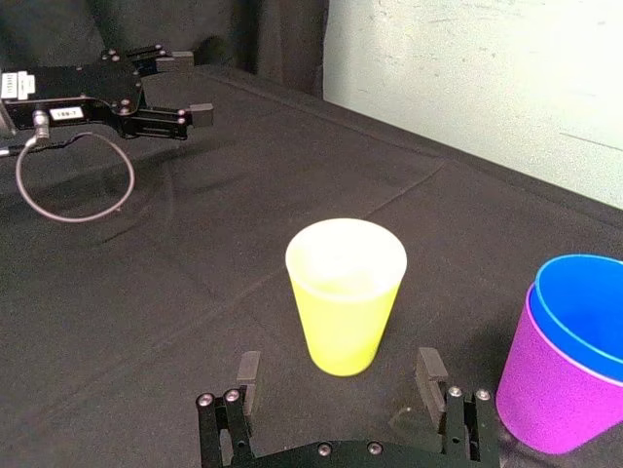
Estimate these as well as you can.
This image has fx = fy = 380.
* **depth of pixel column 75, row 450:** 8in
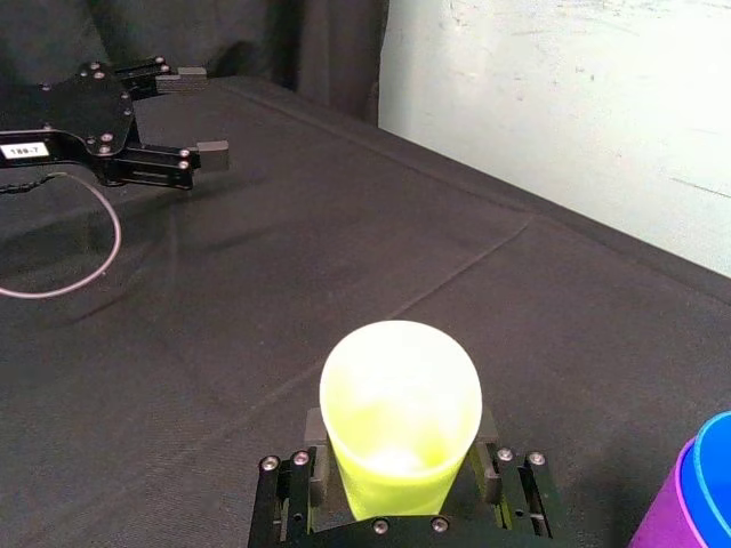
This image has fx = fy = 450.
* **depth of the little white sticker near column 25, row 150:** 10in
